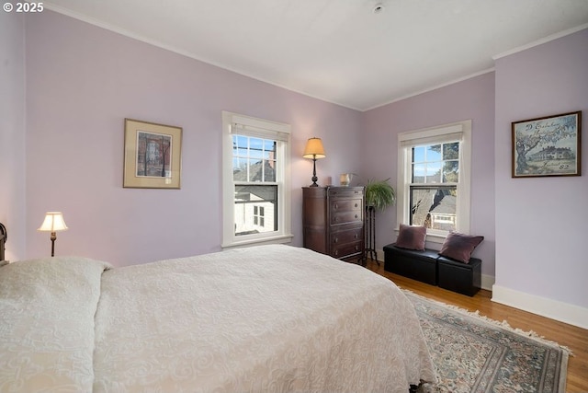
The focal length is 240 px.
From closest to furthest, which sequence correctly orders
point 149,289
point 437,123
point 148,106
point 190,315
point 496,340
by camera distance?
point 190,315 → point 149,289 → point 496,340 → point 148,106 → point 437,123

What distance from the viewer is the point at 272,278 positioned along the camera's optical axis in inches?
58.1

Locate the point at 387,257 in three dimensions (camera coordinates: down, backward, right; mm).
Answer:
(948, -3756, 1458)

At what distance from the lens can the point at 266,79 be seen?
3232 millimetres

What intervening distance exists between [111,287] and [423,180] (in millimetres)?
4032

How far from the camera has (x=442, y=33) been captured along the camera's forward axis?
229 cm

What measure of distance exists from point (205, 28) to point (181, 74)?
23.5 inches

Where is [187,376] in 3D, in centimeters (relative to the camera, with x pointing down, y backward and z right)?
(53, -70, -31)

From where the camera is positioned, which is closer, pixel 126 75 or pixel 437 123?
pixel 126 75

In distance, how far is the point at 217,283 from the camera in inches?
54.7

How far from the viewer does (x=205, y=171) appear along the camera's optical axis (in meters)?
2.77

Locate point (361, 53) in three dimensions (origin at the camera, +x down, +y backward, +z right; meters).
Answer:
(-1.57, -2.65, 0.75)

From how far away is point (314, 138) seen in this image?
3.54m

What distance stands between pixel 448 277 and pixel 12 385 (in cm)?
365

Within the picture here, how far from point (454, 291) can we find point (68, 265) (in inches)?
146

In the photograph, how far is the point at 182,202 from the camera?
2625 mm

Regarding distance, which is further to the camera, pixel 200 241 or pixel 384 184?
pixel 384 184

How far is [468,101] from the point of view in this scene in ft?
10.6

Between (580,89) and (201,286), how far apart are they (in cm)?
362

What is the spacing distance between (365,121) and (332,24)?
256 cm

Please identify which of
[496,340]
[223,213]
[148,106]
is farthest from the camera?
[223,213]

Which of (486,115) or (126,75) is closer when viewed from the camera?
(126,75)

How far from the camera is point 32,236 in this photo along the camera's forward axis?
195cm
